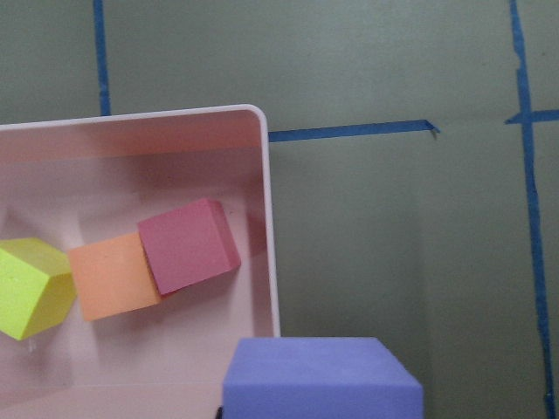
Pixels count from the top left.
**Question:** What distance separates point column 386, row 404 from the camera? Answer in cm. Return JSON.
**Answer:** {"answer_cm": 12.2}

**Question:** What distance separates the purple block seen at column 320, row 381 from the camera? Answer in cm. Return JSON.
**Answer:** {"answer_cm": 12.4}

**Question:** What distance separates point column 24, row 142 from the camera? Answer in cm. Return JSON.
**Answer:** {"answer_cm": 33.4}

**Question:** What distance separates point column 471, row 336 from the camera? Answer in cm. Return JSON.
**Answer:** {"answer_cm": 36.8}

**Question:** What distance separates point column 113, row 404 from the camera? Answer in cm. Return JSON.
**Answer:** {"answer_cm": 36.1}

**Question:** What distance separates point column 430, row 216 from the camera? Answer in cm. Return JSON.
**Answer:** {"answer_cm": 37.3}

